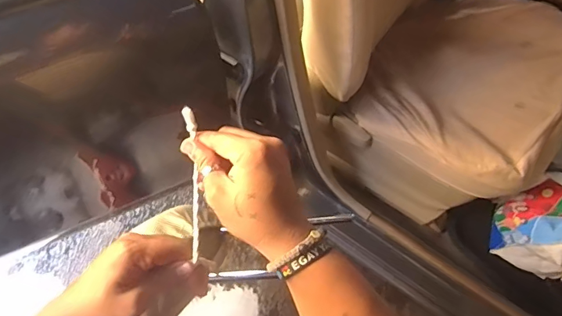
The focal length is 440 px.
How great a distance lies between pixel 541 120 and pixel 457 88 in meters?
0.19

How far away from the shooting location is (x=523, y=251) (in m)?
1.05

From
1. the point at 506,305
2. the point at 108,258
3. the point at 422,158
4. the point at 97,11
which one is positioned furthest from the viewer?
the point at 506,305

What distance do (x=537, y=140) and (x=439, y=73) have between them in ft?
0.88

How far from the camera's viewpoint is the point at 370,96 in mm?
1019

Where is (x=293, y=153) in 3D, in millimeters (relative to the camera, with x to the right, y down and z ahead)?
(28, -10, 1006)

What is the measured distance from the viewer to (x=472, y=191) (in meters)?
0.94

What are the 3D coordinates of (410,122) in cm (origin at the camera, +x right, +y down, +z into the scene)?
(28.3, -7.7, 96.6)

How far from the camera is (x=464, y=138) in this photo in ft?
2.96

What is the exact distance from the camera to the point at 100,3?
62.5 centimetres

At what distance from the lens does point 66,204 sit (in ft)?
4.75

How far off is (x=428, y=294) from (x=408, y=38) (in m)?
0.68

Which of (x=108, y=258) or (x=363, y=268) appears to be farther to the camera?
(x=363, y=268)

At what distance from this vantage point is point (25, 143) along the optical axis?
1095 mm

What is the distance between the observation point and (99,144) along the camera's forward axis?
1137mm

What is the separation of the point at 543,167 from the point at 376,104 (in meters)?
0.38

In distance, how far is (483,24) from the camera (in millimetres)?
1079

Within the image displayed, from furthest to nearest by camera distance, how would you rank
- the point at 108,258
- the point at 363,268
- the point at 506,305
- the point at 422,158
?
the point at 363,268 > the point at 506,305 > the point at 422,158 > the point at 108,258

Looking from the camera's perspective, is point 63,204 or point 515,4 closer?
point 515,4

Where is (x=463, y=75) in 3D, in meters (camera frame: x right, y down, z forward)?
(0.427, -0.194, 1.039)

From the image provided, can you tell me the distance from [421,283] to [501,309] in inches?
7.68

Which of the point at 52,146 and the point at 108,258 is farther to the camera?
the point at 52,146

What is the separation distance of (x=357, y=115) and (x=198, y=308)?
0.77 m
